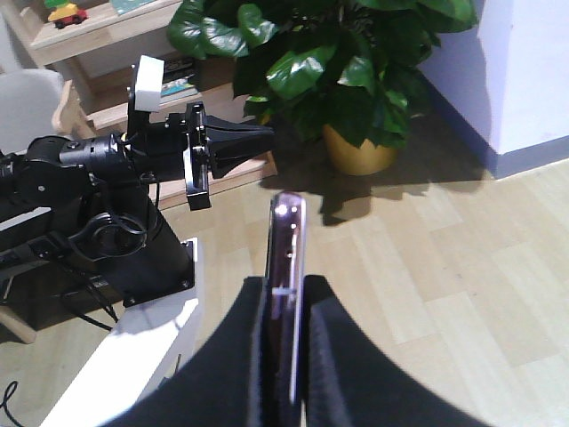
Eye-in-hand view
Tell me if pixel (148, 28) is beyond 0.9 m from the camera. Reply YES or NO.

YES

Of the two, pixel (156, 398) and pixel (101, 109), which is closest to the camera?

pixel (156, 398)

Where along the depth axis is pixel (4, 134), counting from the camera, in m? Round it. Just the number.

1.4

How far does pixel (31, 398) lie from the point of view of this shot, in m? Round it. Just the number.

1.4

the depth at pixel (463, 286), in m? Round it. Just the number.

1.3

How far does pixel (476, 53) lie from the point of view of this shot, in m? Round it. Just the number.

1.4

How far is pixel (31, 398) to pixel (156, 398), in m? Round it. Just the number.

1.6

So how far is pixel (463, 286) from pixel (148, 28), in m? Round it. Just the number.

1.3

